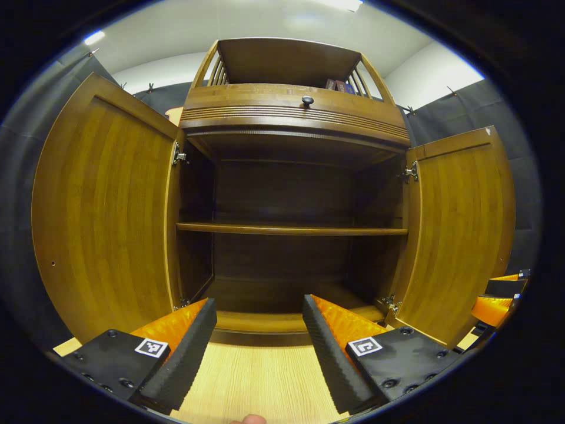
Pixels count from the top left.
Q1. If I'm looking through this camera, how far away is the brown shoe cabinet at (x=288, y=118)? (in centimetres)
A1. about 34.9 centimetres

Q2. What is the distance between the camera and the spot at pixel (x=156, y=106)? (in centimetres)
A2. about 76.8 centimetres

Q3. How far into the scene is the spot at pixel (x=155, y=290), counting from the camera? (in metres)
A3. about 0.260 metres

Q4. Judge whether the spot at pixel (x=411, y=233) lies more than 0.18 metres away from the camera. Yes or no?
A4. yes

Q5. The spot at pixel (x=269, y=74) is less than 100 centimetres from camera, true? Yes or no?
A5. yes

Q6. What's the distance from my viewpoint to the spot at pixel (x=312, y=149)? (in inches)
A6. about 18.4 inches

